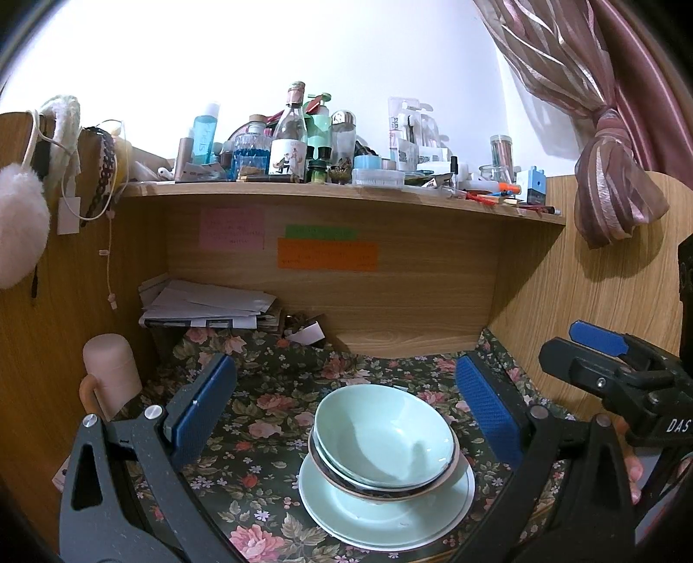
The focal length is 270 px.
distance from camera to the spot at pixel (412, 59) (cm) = 47.4
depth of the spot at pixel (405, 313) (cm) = 58.8
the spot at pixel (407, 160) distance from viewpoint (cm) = 44.5
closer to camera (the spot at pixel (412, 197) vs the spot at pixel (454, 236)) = spot at pixel (412, 197)
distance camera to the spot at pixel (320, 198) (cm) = 34.2
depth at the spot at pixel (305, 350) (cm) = 46.2
